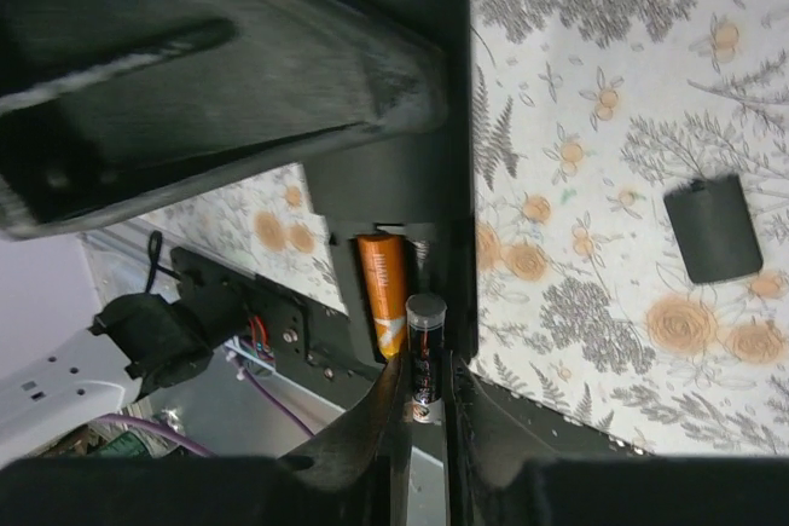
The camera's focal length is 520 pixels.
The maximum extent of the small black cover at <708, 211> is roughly 57mm.
